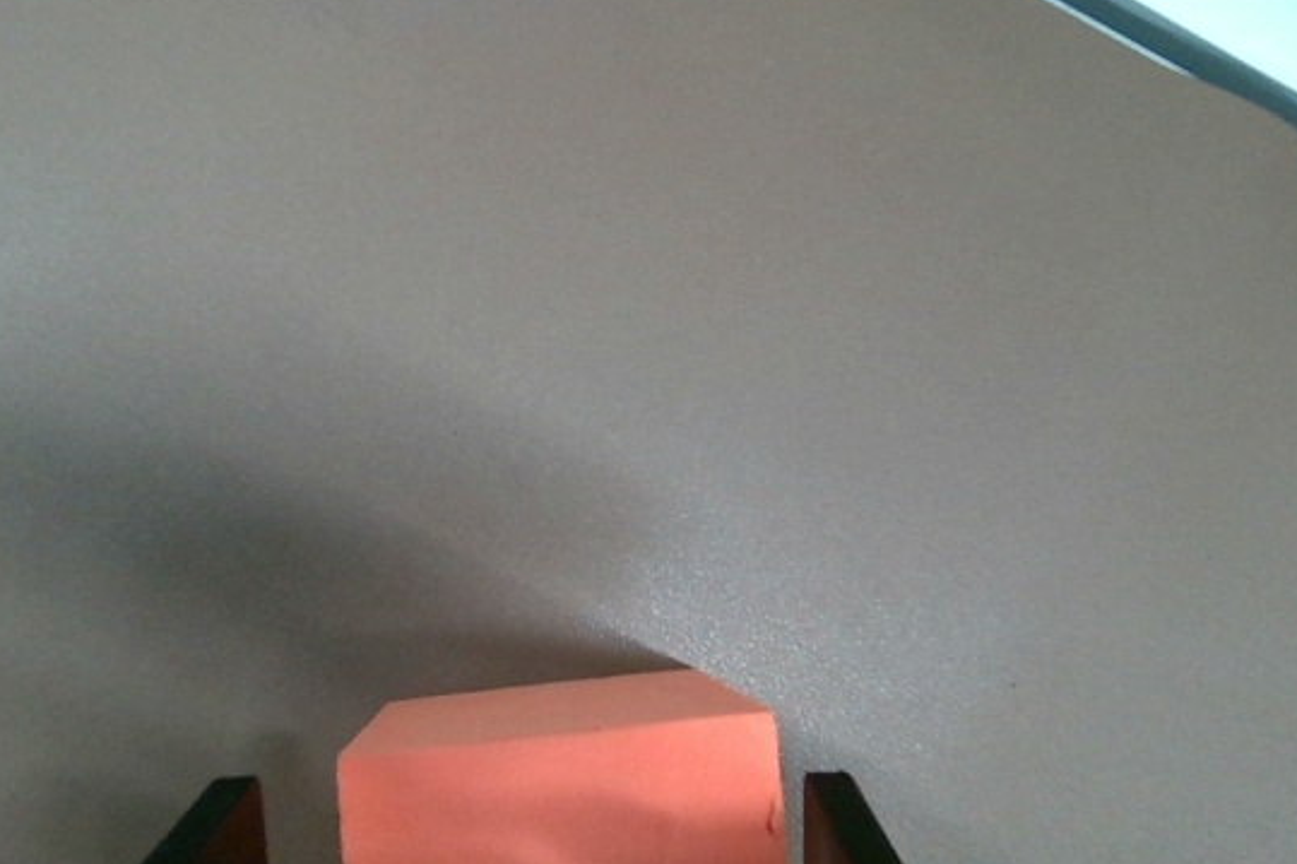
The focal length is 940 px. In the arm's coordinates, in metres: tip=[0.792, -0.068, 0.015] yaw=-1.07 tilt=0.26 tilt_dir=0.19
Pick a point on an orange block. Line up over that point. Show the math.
Orange block: at (561, 853)
Where the gripper would land: (536, 787)
Gap right in the image ≈ 0.002 m
Gap up in the image ≈ 0.000 m
Image right, in the arm's axes = (cos(yaw), sin(yaw)) = (cos(-1.07), sin(-1.07)) = (0.480, -0.877)
Image up, in the arm's axes = (-sin(yaw), cos(yaw)) = (0.877, 0.480)
Move = gap right * image right + gap up * image up = 0.002 * (0.480, -0.877) + 0.000 * (0.877, 0.480) = (0.001, -0.002) m
New position = tip + move = (0.792, -0.068) + (0.001, -0.002) = (0.793, -0.070) m
Distance to move = sqrt(0.001^2 + (-0.002)^2) = 0.002 m
Lined up before moving (within 0.02 m)? 0.002 < 0.02, so yes
